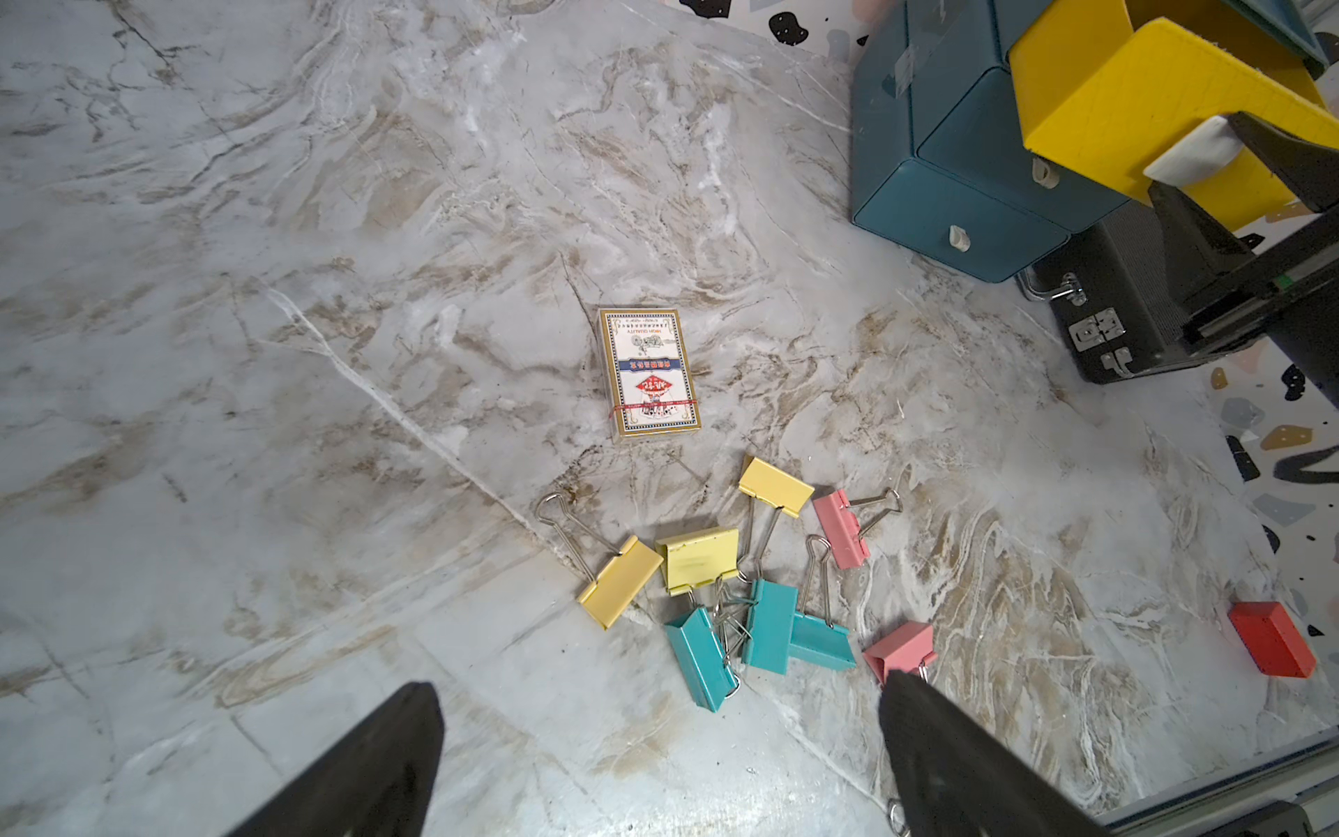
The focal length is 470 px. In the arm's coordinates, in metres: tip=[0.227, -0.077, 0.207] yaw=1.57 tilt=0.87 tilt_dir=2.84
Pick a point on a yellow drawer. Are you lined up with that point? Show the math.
Yellow drawer: pixel (1127, 71)
Going straight down, the gripper lands at: (548, 649)
Error right in the image ≈ 0.258 m
Error up in the image ≈ 0.270 m
Image right, in the arm's axes = (cos(yaw), sin(yaw)) = (cos(1.57), sin(1.57)) = (0.001, 1.000)
Image up, in the arm's axes = (-sin(yaw), cos(yaw)) = (-1.000, 0.001)
Move = error right × image right + error up × image up = 0.258 × (0.001, 1.000) + 0.270 × (-1.000, 0.001) = (-0.270, 0.258) m
New position = tip + move = (0.227, -0.077) + (-0.270, 0.258) = (-0.043, 0.181) m
Distance to move = √((-0.270)² + 0.258²) = 0.373 m
Lined up (within 0.02 m)? 0.373 ≥ 0.02, so no
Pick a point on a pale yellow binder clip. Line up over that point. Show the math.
Pale yellow binder clip: pixel (611, 591)
Going straight down, the gripper lands at: (548, 649)
Error right in the image ≈ 0.033 m
Error up in the image ≈ 0.029 m
Image right, in the arm's axes = (cos(yaw), sin(yaw)) = (cos(1.57), sin(1.57)) = (0.001, 1.000)
Image up, in the arm's axes = (-sin(yaw), cos(yaw)) = (-1.000, 0.001)
Move = error right × image right + error up × image up = 0.033 × (0.001, 1.000) + 0.029 × (-1.000, 0.001) = (-0.029, 0.033) m
New position = tip + move = (0.227, -0.077) + (-0.029, 0.033) = (0.198, -0.044) m
Distance to move = √((-0.029)² + 0.033²) = 0.044 m
Lined up already (within 0.02 m)? 0.044 ≥ 0.02, so no
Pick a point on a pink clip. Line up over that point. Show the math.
Pink clip: pixel (904, 652)
Going straight down, the gripper lands at: (548, 649)
Error right in the image ≈ 0.239 m
Error up in the image ≈ -0.007 m
Image right, in the arm's axes = (cos(yaw), sin(yaw)) = (cos(1.57), sin(1.57)) = (0.001, 1.000)
Image up, in the arm's axes = (-sin(yaw), cos(yaw)) = (-1.000, 0.001)
Move = error right × image right + error up × image up = 0.239 × (0.001, 1.000) + (-0.007) × (-1.000, 0.001) = (0.007, 0.239) m
New position = tip + move = (0.227, -0.077) + (0.007, 0.239) = (0.234, 0.162) m
Distance to move = √(0.007² + 0.239²) = 0.239 m
Lined up already (within 0.02 m)? 0.239 ≥ 0.02, so no
